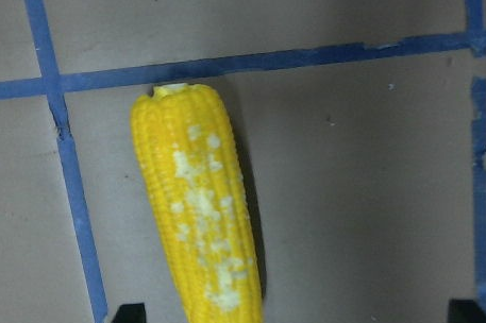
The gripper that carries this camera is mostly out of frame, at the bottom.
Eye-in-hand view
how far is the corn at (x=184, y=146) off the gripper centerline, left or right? The left/right displacement of the corn relative to the tool tip is 4.7 centimeters to the left.
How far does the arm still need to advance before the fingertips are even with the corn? Projected onto the approach axis, the distance from the fingertips to the corn comes to 8.1 centimeters.
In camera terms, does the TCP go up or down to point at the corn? Judging by the wrist camera, the tool tip reaches alignment with the corn by moving up.
